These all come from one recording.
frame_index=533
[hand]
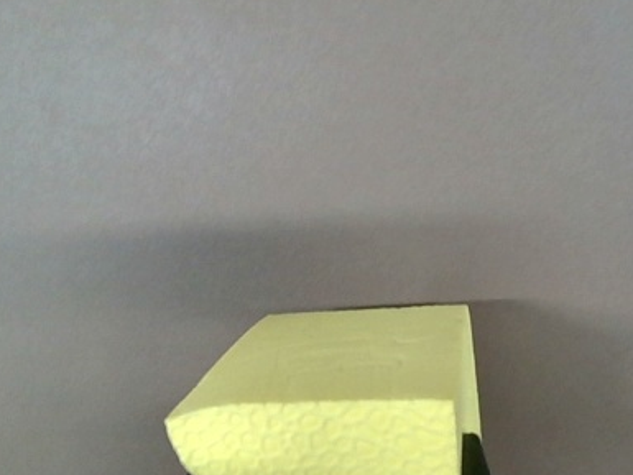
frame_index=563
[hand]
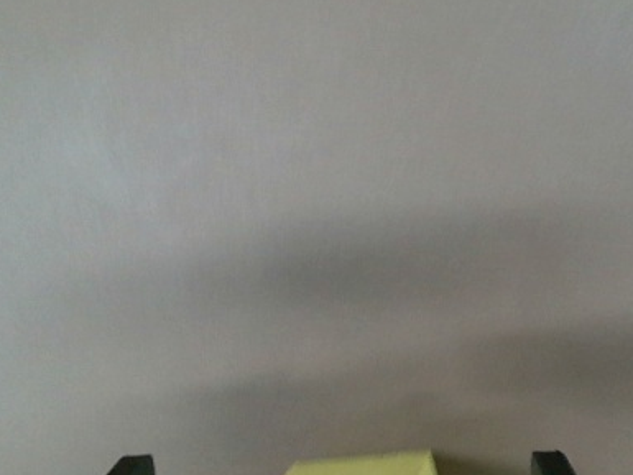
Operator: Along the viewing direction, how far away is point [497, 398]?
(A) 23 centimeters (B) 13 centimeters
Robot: A
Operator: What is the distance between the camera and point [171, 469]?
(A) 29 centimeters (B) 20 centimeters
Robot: A
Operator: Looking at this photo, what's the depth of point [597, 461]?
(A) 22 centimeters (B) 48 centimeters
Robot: A
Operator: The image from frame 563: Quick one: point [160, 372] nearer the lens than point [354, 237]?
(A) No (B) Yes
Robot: A
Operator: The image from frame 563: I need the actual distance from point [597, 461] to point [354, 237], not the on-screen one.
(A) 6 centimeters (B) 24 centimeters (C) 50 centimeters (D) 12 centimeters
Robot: D
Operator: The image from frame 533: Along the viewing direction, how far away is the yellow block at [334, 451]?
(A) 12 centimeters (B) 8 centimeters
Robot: A
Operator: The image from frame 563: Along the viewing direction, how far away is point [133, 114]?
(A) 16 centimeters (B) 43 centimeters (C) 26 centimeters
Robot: C
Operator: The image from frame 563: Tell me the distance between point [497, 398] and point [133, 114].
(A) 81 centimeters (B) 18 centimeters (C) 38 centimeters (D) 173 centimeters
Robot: B
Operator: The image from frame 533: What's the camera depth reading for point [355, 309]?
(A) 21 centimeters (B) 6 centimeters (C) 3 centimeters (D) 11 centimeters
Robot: A
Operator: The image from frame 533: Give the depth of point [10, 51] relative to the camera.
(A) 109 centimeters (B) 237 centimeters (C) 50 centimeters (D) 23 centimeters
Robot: D
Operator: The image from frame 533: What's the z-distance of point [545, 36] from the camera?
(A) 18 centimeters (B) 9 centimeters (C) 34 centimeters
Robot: A
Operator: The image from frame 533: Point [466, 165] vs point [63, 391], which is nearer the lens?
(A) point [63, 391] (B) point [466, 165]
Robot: B
